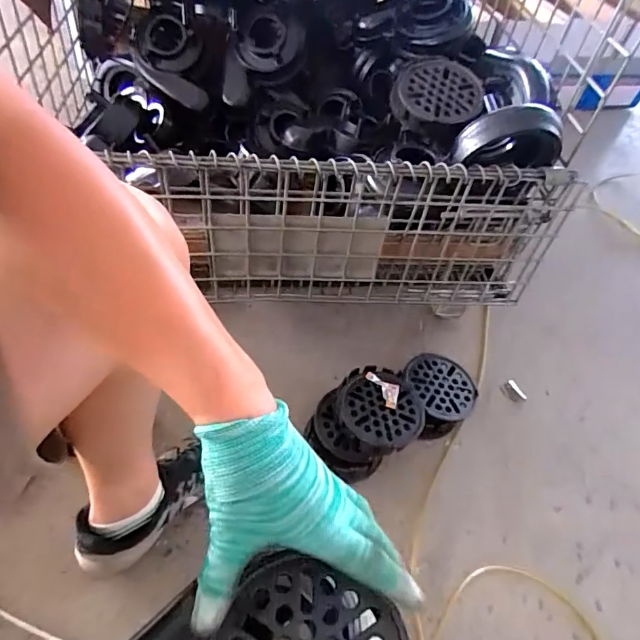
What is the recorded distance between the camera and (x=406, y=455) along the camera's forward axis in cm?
77.9

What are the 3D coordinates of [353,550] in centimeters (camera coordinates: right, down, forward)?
(2.2, 14.9, 30.1)

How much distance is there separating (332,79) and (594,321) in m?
0.69

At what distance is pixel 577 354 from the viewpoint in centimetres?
88.7

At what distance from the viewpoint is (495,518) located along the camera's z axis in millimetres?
737

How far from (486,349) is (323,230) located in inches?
18.02

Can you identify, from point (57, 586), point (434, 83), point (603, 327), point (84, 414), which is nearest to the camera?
point (84, 414)

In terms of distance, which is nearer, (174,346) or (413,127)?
(174,346)

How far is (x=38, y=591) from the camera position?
0.63 meters

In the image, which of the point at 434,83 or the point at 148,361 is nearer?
the point at 148,361

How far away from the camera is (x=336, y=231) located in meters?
0.65

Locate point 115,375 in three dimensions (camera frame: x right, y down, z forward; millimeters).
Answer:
(-208, 56, 473)

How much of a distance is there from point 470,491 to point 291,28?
33.91 inches

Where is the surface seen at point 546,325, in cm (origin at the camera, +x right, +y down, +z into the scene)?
(44.6, 1.1, 91.5)

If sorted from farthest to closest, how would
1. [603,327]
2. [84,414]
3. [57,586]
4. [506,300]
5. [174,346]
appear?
[603,327], [506,300], [57,586], [84,414], [174,346]

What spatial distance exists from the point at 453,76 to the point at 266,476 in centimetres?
66.8

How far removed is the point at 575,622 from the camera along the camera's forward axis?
65.5 centimetres

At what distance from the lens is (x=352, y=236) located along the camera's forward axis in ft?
2.14

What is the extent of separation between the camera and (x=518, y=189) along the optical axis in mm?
632

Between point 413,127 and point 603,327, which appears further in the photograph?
point 603,327

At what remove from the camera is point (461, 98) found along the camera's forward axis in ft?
2.30

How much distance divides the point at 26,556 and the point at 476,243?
0.78m

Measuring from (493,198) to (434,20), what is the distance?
14.02 inches
